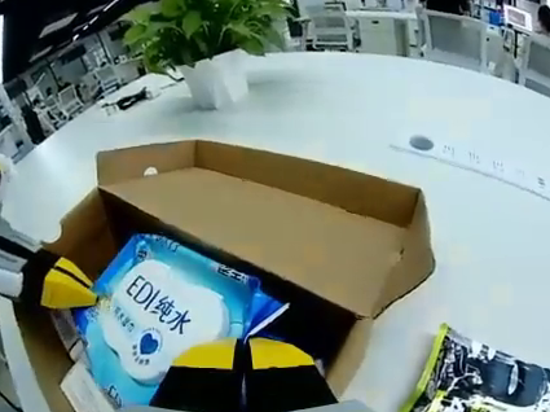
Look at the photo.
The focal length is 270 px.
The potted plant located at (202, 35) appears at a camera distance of 46 centimetres.
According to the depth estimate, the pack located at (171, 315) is 15 centimetres from the camera.
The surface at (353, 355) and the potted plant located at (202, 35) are 58 centimetres apart.
